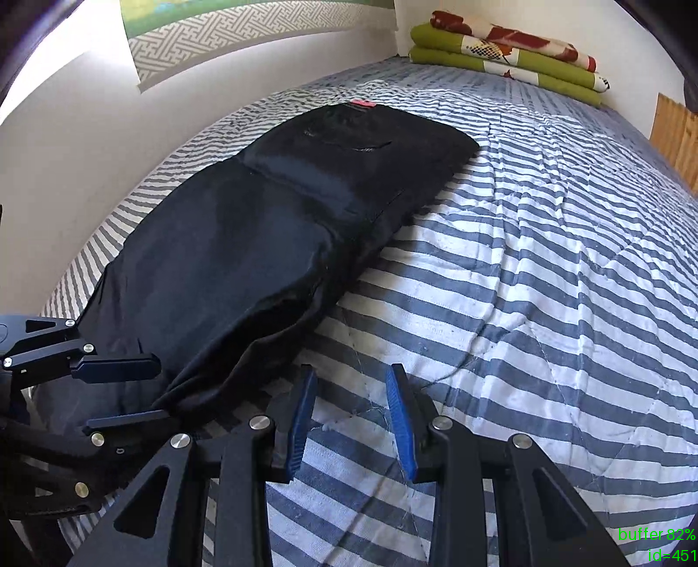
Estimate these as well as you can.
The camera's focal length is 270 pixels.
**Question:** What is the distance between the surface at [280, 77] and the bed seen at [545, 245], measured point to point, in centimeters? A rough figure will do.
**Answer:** 95

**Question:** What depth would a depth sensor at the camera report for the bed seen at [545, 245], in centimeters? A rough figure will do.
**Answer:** 16

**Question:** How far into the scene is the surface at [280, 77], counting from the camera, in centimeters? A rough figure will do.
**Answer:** 66

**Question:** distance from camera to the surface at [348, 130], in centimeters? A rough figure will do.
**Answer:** 26

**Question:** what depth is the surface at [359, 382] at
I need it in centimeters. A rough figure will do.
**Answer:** 13

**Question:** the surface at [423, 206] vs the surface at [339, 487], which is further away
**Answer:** surface at [423, 206]

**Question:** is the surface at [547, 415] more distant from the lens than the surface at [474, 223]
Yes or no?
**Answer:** No.

